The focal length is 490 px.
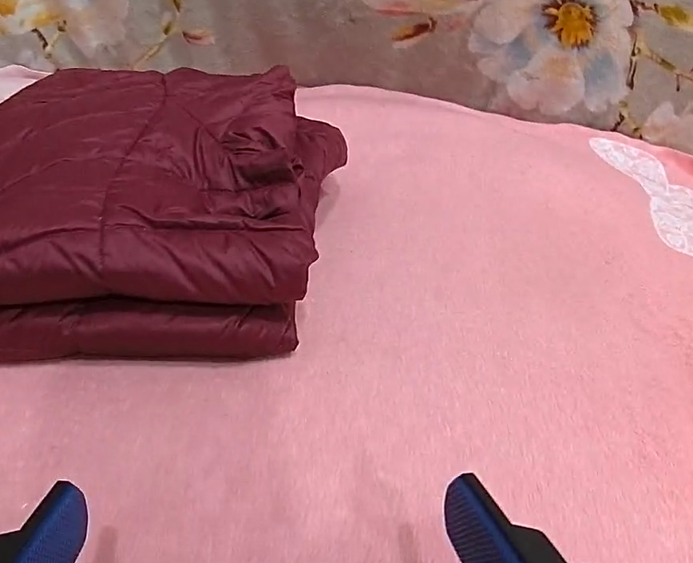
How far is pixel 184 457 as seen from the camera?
0.531 ft

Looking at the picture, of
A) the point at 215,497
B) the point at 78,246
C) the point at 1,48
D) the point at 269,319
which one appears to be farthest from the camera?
the point at 1,48

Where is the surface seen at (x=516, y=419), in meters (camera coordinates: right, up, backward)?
(0.073, -0.055, -0.193)

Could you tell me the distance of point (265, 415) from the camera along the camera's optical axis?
0.601 feet

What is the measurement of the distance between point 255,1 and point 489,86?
0.300 metres

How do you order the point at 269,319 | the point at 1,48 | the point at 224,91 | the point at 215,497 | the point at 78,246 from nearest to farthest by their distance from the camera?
the point at 215,497 → the point at 78,246 → the point at 269,319 → the point at 224,91 → the point at 1,48

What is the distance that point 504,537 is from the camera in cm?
8.4

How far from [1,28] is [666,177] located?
0.917 metres

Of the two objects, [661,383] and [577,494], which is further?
[661,383]

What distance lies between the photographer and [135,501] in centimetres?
14.3

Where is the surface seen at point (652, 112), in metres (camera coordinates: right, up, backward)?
(0.422, 0.236, -0.545)

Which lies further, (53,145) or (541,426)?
(53,145)

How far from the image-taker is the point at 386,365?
21.4 cm

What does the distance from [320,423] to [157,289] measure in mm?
83

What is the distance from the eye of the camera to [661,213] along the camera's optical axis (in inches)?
16.30

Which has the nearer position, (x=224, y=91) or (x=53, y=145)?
(x=53, y=145)

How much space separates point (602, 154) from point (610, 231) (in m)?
0.249

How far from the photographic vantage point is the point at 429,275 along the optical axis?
280 millimetres

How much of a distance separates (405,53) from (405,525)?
53.7 centimetres

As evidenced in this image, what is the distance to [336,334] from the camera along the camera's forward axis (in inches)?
9.01

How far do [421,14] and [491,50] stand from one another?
0.094 meters

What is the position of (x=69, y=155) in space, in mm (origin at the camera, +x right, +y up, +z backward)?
(-140, 70, -221)

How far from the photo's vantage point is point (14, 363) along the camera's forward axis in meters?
0.189
